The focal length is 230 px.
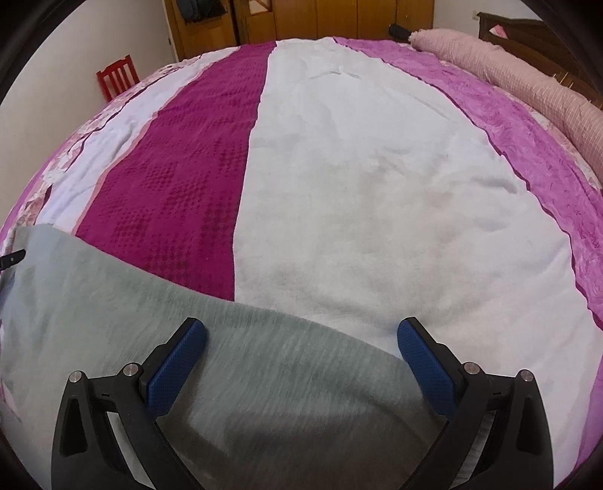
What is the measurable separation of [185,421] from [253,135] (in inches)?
8.20

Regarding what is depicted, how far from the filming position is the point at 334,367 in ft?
0.279

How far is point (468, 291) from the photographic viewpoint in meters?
0.099

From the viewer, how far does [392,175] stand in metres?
0.145

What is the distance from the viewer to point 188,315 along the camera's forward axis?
100 mm

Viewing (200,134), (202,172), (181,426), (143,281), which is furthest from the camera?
(200,134)

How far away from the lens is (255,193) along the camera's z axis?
0.467ft

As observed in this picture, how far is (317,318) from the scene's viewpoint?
100mm

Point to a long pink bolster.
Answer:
(528, 83)

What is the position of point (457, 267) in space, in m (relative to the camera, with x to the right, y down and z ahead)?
(0.085, 0.008, 0.107)

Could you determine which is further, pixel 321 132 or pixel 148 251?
pixel 321 132

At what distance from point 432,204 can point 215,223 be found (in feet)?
0.448

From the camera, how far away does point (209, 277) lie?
114 mm

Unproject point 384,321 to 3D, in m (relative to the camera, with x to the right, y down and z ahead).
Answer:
(0.037, 0.031, 0.097)

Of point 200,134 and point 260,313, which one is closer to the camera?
point 260,313

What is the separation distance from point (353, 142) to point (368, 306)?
13.1 cm

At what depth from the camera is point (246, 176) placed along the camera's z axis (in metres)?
0.152

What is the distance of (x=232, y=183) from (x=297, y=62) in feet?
1.380
